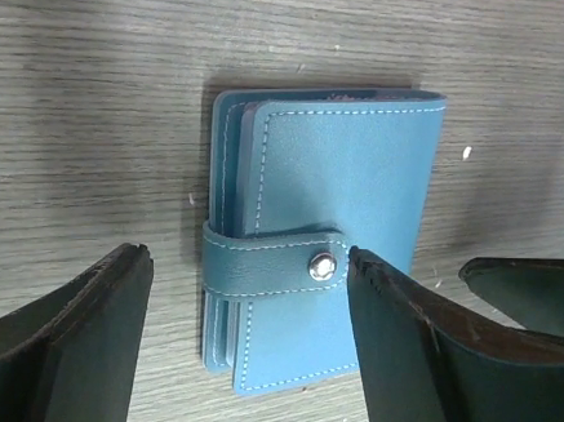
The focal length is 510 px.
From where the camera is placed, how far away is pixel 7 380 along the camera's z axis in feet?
0.209

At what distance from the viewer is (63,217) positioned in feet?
0.474

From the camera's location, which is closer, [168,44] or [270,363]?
[168,44]

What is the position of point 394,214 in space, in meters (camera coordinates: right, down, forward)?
(0.037, 0.001, 0.172)

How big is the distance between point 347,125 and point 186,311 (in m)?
0.085

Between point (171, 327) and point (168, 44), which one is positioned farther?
point (171, 327)

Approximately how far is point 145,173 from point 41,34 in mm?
47

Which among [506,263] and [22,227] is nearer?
[22,227]

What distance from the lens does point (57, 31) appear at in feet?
0.409

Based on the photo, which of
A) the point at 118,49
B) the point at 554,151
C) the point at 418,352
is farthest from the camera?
the point at 554,151

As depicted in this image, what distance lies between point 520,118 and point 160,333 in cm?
16.6

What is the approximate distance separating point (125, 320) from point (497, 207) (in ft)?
0.563

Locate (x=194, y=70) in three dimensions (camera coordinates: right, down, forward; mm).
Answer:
(-25, -41, 144)

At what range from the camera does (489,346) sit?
76 millimetres

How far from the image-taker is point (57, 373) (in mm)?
79

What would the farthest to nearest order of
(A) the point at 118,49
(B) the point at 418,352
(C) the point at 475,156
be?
(C) the point at 475,156 → (A) the point at 118,49 → (B) the point at 418,352

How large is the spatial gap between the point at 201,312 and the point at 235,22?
0.323 feet

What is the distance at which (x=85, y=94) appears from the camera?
0.134 metres

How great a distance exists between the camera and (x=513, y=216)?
0.235 m

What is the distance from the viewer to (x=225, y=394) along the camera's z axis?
20.1 cm

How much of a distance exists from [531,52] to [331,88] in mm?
91

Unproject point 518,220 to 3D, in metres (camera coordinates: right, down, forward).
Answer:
(0.109, 0.004, 0.238)

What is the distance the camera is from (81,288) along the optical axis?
0.106 meters
